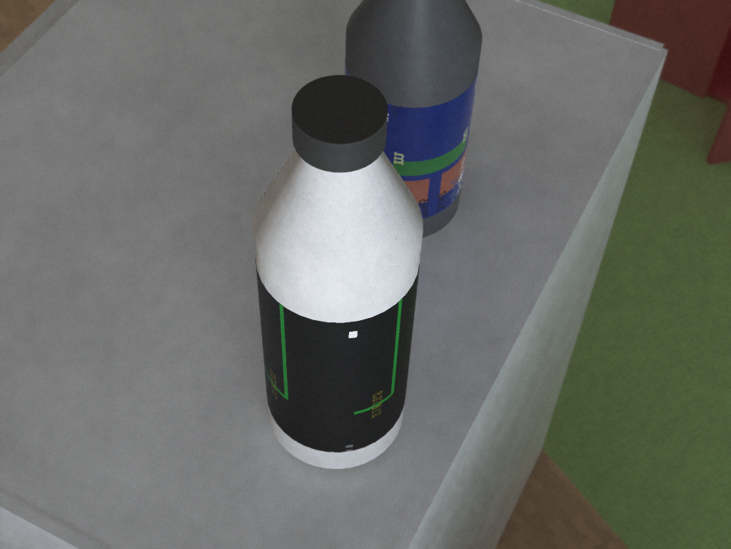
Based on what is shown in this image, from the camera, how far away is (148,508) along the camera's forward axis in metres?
0.474

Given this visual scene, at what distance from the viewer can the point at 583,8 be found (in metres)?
2.762

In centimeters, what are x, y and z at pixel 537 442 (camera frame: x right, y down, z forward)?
(14.0, 13.7, 93.6)

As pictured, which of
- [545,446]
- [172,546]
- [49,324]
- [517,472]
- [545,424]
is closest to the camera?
[172,546]

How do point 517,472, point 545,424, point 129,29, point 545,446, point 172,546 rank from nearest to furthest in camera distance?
1. point 172,546
2. point 129,29
3. point 517,472
4. point 545,424
5. point 545,446

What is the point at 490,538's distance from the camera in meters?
0.881

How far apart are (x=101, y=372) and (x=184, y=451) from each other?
5.6 centimetres

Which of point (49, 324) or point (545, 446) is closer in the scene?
point (49, 324)

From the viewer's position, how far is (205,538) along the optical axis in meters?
0.467

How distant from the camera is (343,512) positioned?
0.475m

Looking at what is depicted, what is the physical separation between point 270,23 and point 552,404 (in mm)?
419

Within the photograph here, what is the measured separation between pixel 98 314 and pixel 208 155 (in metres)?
0.109

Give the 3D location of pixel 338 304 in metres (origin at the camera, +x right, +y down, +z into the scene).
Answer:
(-0.009, 0.010, 0.390)

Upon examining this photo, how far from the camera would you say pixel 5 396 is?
504 millimetres

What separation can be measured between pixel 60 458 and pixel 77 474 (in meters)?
0.011

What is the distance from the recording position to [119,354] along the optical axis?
20.40 inches

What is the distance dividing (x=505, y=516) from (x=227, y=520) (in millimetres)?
508

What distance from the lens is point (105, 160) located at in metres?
0.588

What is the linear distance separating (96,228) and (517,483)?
47.8 centimetres

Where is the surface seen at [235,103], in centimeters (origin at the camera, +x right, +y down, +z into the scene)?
(-7.0, -9.2, 61.5)

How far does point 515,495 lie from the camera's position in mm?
953

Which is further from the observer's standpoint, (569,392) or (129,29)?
(569,392)

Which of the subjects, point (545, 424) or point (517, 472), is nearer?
point (517, 472)
